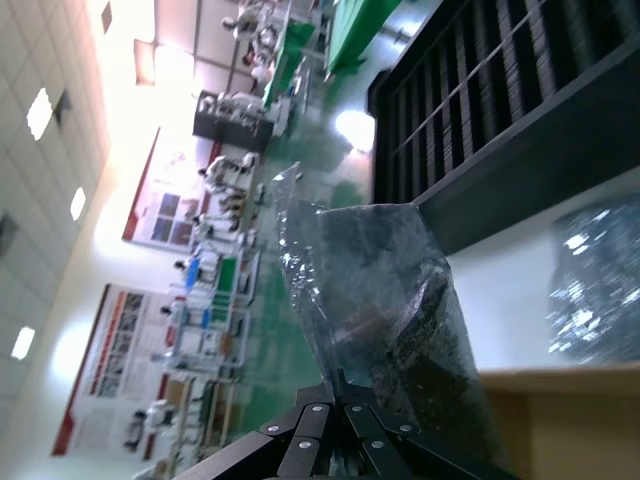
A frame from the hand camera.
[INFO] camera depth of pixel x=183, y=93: 868 cm
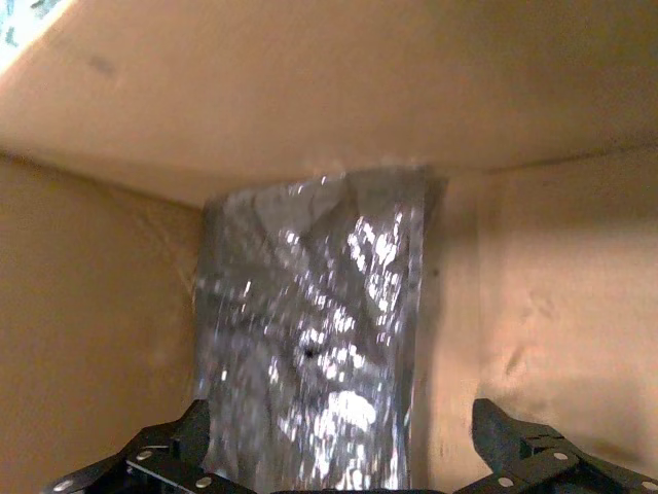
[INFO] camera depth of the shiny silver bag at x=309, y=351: 21 cm
